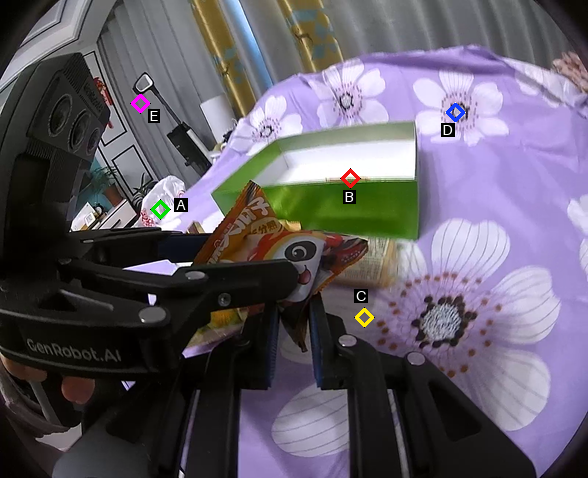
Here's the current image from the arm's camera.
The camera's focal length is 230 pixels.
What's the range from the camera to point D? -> 34.4 centimetres.
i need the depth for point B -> 33.6 centimetres.
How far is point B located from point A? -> 75.0 centimetres.
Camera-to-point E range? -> 139.6 centimetres.
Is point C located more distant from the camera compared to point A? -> No.
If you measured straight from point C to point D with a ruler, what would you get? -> 48.8 centimetres.
